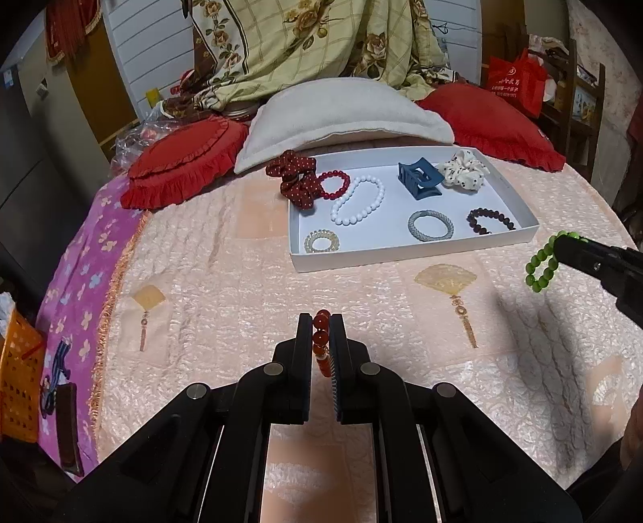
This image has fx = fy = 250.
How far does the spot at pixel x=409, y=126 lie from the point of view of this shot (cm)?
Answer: Its depth is about 38.4cm.
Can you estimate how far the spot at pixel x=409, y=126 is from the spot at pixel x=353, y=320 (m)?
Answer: ~0.366m
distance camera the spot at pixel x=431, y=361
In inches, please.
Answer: It's about 7.9in away.
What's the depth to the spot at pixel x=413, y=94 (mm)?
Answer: Depth: 760mm.
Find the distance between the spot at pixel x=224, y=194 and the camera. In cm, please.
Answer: It's about 40.7cm away.
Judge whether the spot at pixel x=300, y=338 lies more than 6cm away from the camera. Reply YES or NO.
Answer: YES
